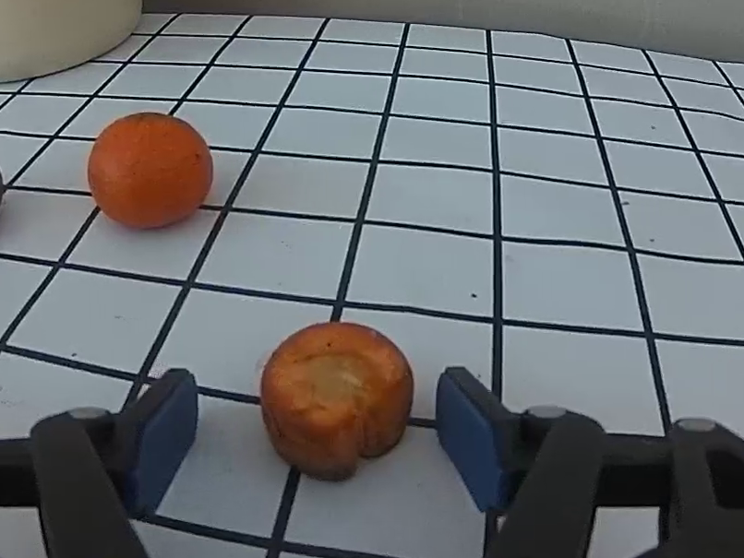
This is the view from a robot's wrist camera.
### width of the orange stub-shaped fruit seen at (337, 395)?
3.6 centimetres

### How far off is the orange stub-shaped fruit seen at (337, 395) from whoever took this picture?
14.7 centimetres

